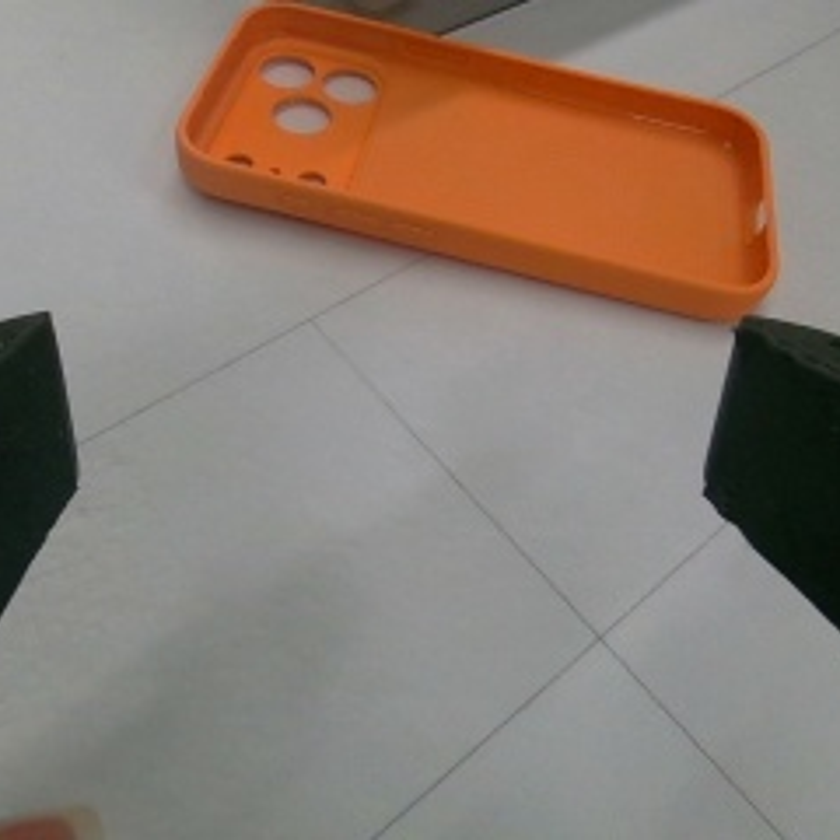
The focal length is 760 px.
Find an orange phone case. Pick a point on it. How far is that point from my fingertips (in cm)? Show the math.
Where the fingertips would meet: at (373, 387), depth ~ 10.8 cm
Orange phone case: at (498, 148), depth ~ 21.2 cm
Ahead = object depth - fingertip depth = 21.2 - 10.8 = 10.4 cm
Right of the fingertips ~ 4.0 cm
Down from the fingertips ~ -7.1 cm
Distance = sqrt(ahead**2 + right**2 + down**2) = sqrt(10.4**2 + 4.0**2 + (-7.1)**2) = 13.2 cm
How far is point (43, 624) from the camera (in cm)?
13.7
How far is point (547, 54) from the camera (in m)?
0.242
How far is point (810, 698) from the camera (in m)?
0.140
